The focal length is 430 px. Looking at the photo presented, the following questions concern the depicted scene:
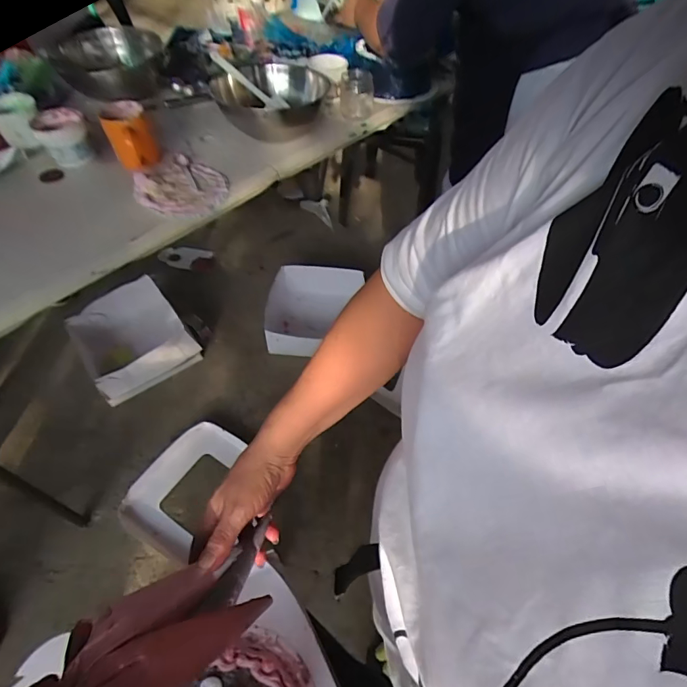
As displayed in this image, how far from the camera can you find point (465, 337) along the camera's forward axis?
22.9cm

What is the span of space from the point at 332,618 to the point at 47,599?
2.240 feet

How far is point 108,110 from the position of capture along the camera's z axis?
2.780 ft

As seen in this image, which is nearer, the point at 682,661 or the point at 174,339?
the point at 682,661

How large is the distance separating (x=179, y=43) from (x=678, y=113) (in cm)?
132.7

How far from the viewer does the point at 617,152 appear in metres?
0.18

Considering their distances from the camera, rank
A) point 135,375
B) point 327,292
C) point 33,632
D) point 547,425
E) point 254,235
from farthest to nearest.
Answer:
point 254,235 → point 327,292 → point 135,375 → point 33,632 → point 547,425

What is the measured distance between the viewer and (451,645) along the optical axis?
0.628 feet

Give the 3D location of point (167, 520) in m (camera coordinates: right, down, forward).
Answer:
(-0.459, 0.464, 1.146)

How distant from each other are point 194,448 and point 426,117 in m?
1.40

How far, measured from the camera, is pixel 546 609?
0.16 metres

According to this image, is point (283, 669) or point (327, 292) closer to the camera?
point (283, 669)

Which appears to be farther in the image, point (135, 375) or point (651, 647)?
point (135, 375)

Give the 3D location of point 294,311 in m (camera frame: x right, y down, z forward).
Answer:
(-0.181, -0.118, 1.657)

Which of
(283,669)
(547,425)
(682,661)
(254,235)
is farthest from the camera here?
(254,235)

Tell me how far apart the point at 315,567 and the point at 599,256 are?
108.9 cm

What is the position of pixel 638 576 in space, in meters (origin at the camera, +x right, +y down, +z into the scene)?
(0.098, 0.077, 0.138)

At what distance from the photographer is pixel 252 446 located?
0.38 metres

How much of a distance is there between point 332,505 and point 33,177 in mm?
1001

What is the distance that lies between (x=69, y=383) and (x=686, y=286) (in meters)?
1.64

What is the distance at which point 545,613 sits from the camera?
0.530 ft

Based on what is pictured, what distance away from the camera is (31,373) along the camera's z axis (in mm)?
1399

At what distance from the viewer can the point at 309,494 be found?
1.16 metres
